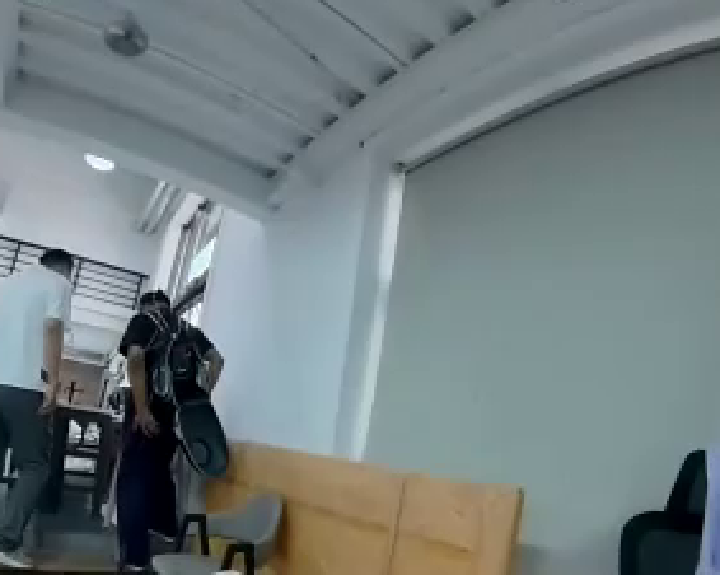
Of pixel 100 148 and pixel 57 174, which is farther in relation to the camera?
pixel 57 174

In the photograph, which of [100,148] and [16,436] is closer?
[16,436]

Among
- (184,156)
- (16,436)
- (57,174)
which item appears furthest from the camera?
(57,174)

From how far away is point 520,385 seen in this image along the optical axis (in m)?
1.235

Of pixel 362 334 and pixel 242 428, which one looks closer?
pixel 362 334

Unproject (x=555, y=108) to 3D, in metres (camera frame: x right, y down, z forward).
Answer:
(0.821, -0.806, 1.589)

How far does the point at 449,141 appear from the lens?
1952 millimetres

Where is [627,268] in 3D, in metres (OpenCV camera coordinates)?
(0.845, -0.104, 1.127)

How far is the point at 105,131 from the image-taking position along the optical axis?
2247 mm

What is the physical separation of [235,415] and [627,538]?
2.254m

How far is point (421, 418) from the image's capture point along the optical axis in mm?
1478

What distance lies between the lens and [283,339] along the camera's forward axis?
7.125 feet

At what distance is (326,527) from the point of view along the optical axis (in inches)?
51.58

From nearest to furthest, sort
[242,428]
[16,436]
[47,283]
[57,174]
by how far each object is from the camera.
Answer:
[16,436] < [47,283] < [242,428] < [57,174]

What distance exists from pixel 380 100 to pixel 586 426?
1860 mm

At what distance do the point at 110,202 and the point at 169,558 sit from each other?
7042 mm

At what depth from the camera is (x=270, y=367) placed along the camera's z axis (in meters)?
2.183

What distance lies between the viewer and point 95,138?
2.201 meters

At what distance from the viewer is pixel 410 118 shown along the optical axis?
2.011 m

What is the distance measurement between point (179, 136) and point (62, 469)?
2.579 meters

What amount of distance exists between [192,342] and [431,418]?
140.4cm

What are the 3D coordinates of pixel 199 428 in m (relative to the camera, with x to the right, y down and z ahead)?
(-0.894, 0.743, 1.909)

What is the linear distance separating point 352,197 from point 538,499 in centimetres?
171.3
